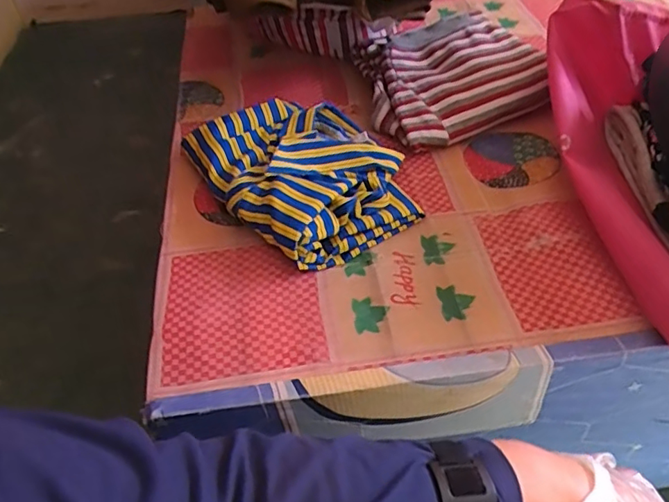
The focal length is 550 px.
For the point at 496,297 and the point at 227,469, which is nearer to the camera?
the point at 227,469

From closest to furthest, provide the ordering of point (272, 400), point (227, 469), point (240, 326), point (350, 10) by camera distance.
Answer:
1. point (227, 469)
2. point (272, 400)
3. point (240, 326)
4. point (350, 10)

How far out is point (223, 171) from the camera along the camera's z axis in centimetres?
59.2

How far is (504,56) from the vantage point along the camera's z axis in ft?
2.268

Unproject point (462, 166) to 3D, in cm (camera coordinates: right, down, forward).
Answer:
(14.8, -9.8, 63.8)

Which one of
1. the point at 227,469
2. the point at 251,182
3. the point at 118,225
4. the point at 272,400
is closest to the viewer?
the point at 227,469

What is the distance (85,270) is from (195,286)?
0.834m

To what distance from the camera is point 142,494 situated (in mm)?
254

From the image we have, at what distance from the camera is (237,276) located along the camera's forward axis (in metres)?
0.540

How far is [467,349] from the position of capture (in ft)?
1.556

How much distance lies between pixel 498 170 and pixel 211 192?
1.067ft

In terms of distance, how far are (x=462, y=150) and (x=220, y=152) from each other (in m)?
0.284

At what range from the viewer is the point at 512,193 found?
605mm

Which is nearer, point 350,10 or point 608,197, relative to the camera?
point 608,197

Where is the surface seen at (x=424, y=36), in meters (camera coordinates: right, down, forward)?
(0.122, -0.292, 0.750)

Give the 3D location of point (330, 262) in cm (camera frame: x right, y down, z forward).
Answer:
(-0.4, 1.1, 54.4)

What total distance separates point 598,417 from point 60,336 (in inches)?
44.48

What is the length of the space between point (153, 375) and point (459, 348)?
0.860 feet

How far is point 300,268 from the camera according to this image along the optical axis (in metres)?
0.535

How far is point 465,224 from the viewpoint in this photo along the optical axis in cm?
57.5

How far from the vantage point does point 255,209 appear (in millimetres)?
552

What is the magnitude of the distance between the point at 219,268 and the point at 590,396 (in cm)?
37.4

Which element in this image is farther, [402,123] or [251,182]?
[402,123]
